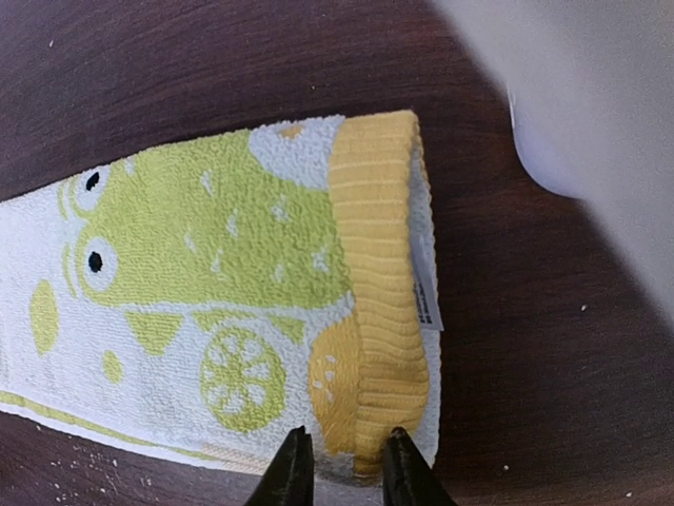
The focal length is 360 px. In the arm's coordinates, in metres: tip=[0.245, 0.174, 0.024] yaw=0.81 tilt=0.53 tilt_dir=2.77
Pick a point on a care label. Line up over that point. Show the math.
Care label: at (427, 303)
Spot straight below the gripper: (348, 442)
Gap right in the image ≈ 0.022 m
Gap up in the image ≈ 0.041 m
Image right, in the arm's axes = (cos(yaw), sin(yaw)) = (cos(0.81), sin(0.81)) = (0.689, 0.724)
Image up, in the arm's axes = (-sin(yaw), cos(yaw)) = (-0.724, 0.689)
Move = gap right * image right + gap up * image up = 0.022 * (0.689, 0.724) + 0.041 * (-0.724, 0.689) = (-0.015, 0.044) m
New position = tip + move = (0.245, 0.174) + (-0.015, 0.044) = (0.230, 0.218) m
Length of the move = sqrt((-0.015)^2 + 0.044^2) = 0.046 m
Lined up already (within 0.02 m)? 0.046 >= 0.02, so no
